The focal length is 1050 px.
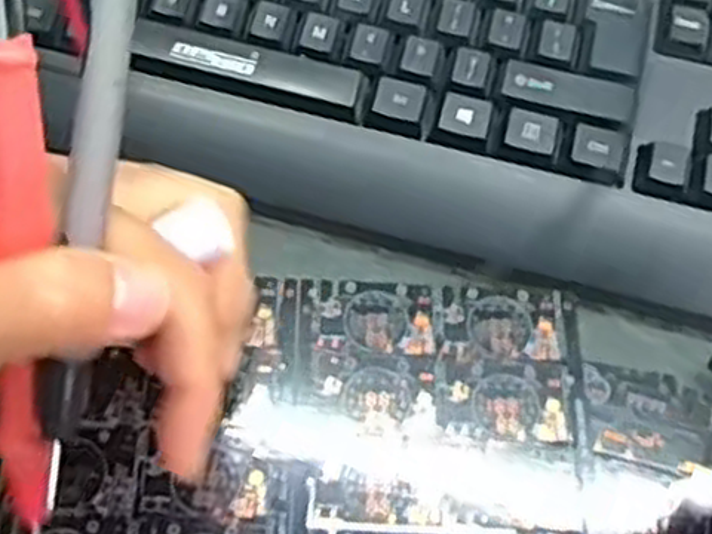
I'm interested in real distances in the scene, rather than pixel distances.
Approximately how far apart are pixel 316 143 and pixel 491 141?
0.209ft

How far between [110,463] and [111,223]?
0.087m

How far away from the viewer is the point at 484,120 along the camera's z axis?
381 mm

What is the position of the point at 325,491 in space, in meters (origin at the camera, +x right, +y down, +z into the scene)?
(-0.009, 0.060, 0.299)

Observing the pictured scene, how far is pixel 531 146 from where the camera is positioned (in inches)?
14.89

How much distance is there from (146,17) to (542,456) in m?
0.208

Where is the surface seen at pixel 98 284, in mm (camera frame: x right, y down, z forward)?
(-53, 3, 217)

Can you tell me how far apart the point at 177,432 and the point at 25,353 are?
0.049 meters

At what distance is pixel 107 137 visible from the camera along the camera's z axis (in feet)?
0.743

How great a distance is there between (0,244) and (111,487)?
0.098m

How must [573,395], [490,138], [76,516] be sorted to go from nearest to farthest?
[76,516] → [573,395] → [490,138]

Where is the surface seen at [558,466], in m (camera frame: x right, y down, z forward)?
(0.056, 0.055, 0.308)

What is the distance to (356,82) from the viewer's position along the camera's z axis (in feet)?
1.251

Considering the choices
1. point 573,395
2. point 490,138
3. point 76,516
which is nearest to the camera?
point 76,516

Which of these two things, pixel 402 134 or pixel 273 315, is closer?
pixel 273 315

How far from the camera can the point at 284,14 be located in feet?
1.270

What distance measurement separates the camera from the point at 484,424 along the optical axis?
0.311 metres

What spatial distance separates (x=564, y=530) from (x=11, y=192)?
0.176 meters

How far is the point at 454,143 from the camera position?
15.05 inches

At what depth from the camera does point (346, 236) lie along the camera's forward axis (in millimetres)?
390

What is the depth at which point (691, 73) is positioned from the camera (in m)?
0.390

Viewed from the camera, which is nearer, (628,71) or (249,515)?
(249,515)

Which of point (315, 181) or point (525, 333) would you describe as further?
point (315, 181)
